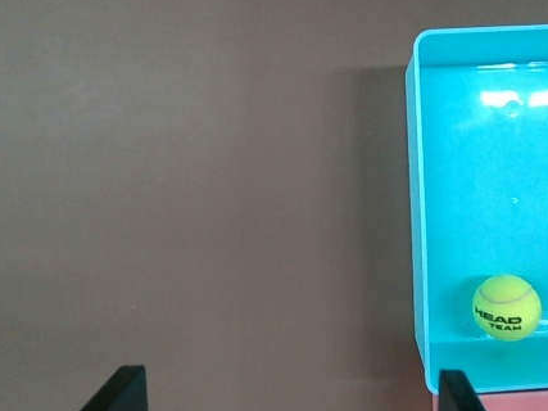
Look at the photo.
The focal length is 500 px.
Query: Given that the tennis ball won't move, must the blue bin at (417, 212) go left or right to reach it?
Result: right
Query: Estimate the width of the tennis ball: is it above 29 millimeters? Answer yes or no.
Result: Yes.
Query: On screen, must the tennis ball move down or up to reach the blue bin at (417, 212)?
Result: up
